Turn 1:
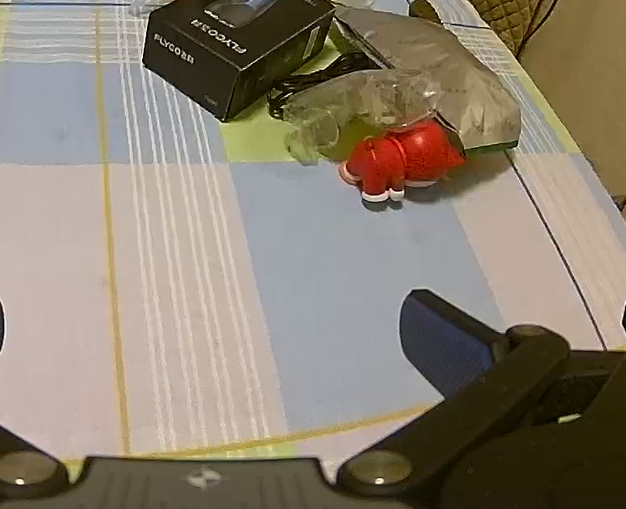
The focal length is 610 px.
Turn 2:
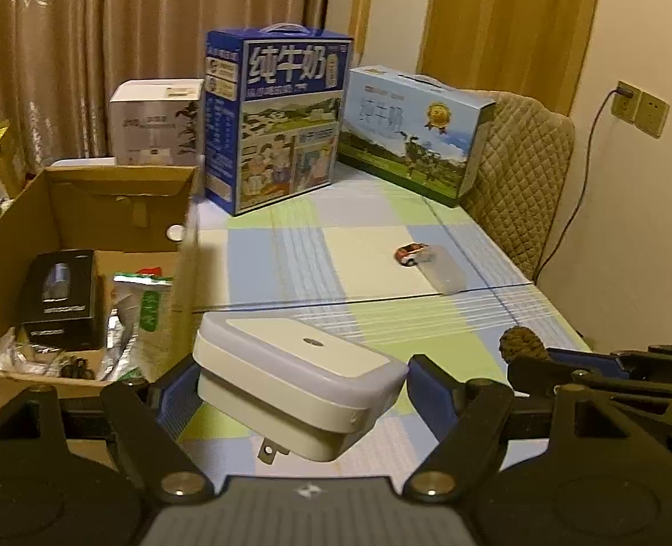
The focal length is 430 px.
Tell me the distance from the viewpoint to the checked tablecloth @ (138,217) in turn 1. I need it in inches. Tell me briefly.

Roughly 13.0 inches.

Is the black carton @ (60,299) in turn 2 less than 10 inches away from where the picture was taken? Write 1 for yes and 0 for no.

0

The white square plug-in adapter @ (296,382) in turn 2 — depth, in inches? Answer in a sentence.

I'd estimate 4.3 inches.

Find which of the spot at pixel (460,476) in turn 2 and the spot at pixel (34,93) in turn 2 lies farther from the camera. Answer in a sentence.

The farther one is the spot at pixel (34,93) in turn 2.

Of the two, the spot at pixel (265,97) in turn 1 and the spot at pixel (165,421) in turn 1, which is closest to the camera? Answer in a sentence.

The spot at pixel (165,421) in turn 1 is in front.

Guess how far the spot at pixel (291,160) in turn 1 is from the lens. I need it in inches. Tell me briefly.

Approximately 15.5 inches.

